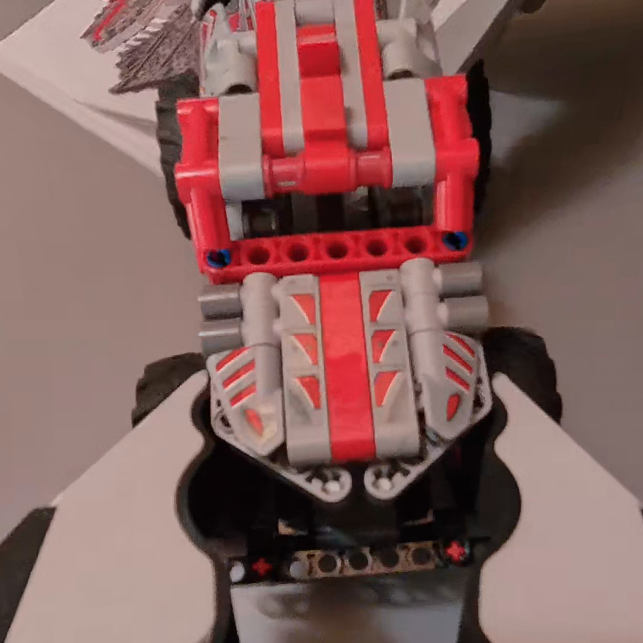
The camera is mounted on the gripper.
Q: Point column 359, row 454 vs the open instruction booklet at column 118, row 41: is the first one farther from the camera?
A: no
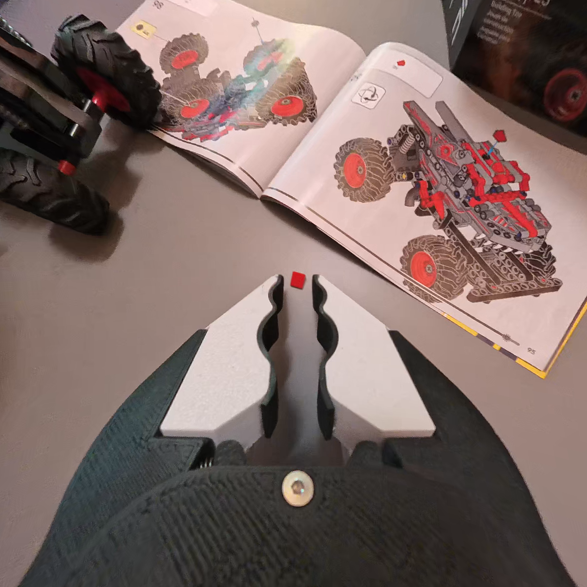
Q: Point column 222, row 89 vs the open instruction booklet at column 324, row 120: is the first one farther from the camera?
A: yes
